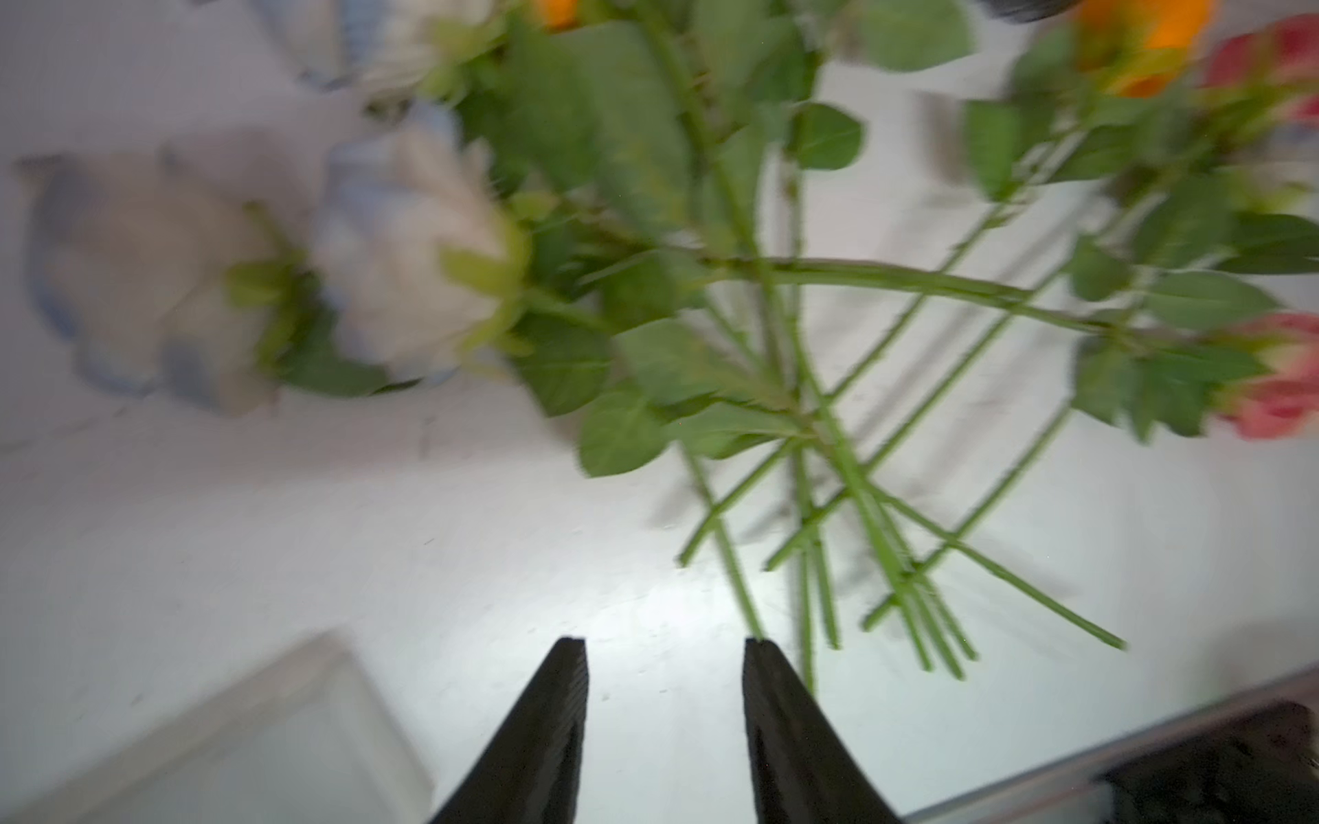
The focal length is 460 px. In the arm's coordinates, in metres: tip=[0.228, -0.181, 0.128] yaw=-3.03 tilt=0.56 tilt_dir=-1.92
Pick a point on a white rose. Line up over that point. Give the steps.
White rose: at (419, 253)
Spot straight below the gripper: (590, 532)
Gap right in the picture ≈ -0.057 m
Gap up in the picture ≈ 0.093 m
Picture right, in the arm's axes = (cos(yaw), sin(yaw)) = (cos(-3.03), sin(-3.03)) = (-0.994, -0.111)
Picture up, in the arm's axes = (-sin(yaw), cos(yaw)) = (0.111, -0.994)
Move = gap right × picture right + gap up × picture up = -0.057 × (-0.994, -0.111) + 0.093 × (0.111, -0.994) = (0.067, -0.086) m
New position = tip + move = (0.228, -0.181) + (0.067, -0.086) = (0.295, -0.267) m
Length of the move = √(0.067² + (-0.086)²) = 0.109 m
Lined up to begin with (within 0.02 m)? 0.109 ≥ 0.02, so no
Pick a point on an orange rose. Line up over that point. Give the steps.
Orange rose: at (1137, 36)
Spot straight below the gripper: (590, 532)
Gap right in the picture ≈ 0.292 m
Gap up in the picture ≈ 0.243 m
Picture right, in the arm's axes = (cos(yaw), sin(yaw)) = (cos(-3.03), sin(-3.03)) = (-0.994, -0.111)
Picture up, in the arm's axes = (-sin(yaw), cos(yaw)) = (0.111, -0.994)
Move = gap right × picture right + gap up × picture up = 0.292 × (-0.994, -0.111) + 0.243 × (0.111, -0.994) = (-0.263, -0.274) m
New position = tip + move = (0.228, -0.181) + (-0.263, -0.274) = (-0.035, -0.455) m
Length of the move = √((-0.263)² + (-0.274)²) = 0.380 m
Lined up to begin with (within 0.02 m)? 0.380 ≥ 0.02, so no
